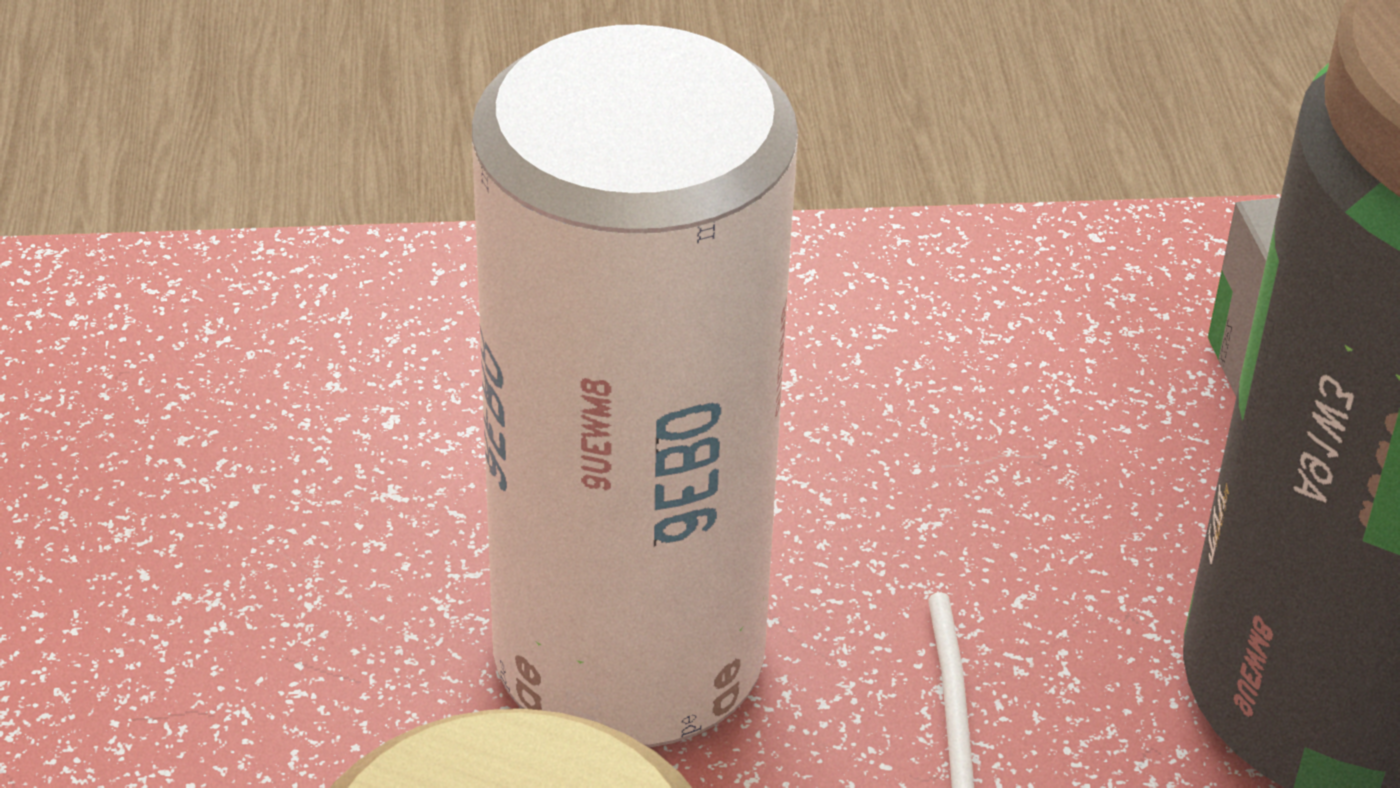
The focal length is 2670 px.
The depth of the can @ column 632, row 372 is 0.44 m.
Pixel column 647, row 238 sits 0.42 m from the camera.
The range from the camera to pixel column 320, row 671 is 0.52 m.
